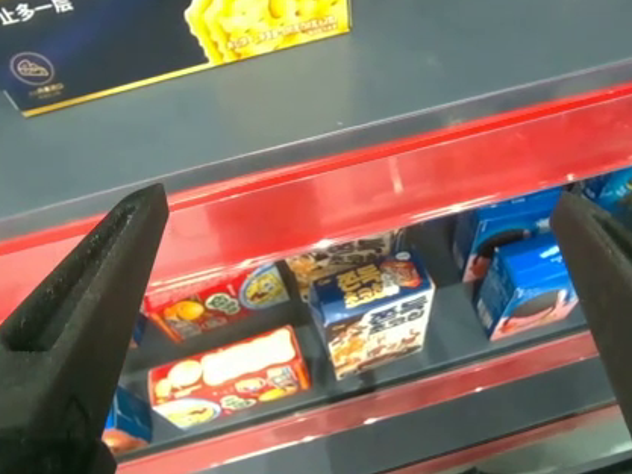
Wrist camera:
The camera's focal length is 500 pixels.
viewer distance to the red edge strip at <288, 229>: 211mm.
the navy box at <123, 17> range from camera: 195mm.
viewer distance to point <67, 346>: 78mm.
